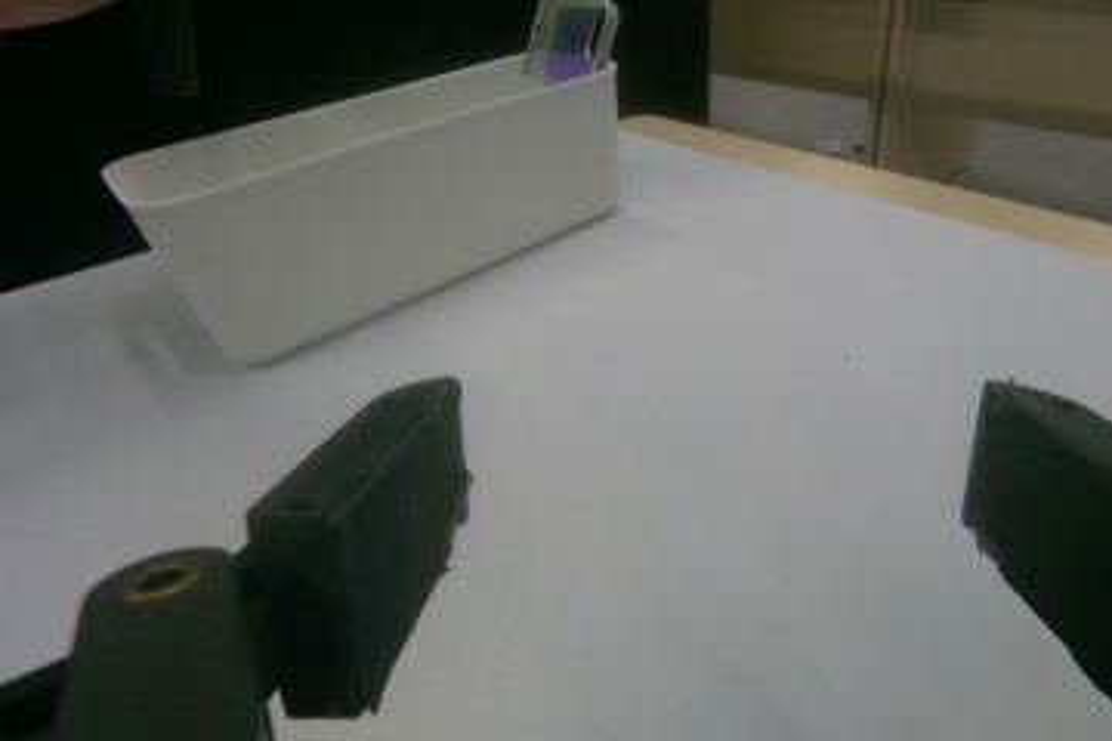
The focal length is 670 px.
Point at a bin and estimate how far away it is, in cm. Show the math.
Position in the image: (384, 199)
Endpoints: (165, 271), (616, 102)
Size in pixels = sqrt((616 - 165)^2 + (271 - 102)^2) = 482 px
Actual size ≈ 25.8 cm
Depth = focal length * actual size / size in pixels = 670 * 25.8 / 482 = 35.9 cm
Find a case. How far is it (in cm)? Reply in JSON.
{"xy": [569, 35], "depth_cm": 44.0}
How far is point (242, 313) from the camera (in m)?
0.326
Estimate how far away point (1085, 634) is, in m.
0.078
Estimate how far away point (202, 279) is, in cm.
31.0
